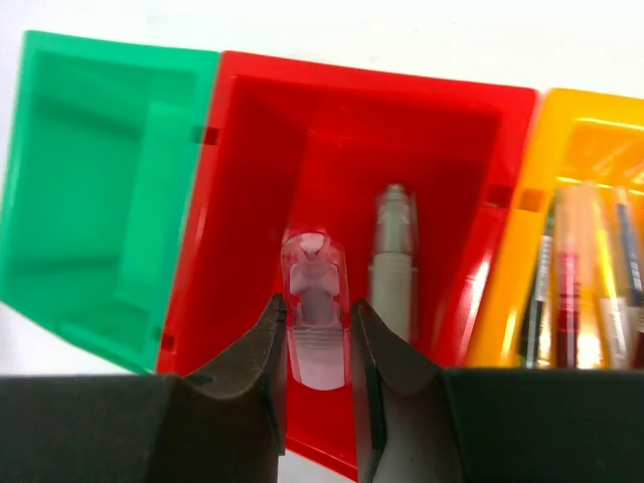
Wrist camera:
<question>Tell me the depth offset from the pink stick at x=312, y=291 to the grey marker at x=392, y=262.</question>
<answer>6.9 centimetres.</answer>
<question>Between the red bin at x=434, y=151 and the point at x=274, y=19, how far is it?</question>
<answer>13.4 centimetres.</answer>
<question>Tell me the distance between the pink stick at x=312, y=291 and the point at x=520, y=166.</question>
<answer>7.7 centimetres.</answer>
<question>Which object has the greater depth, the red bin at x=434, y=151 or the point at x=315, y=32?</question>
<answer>The point at x=315, y=32.</answer>
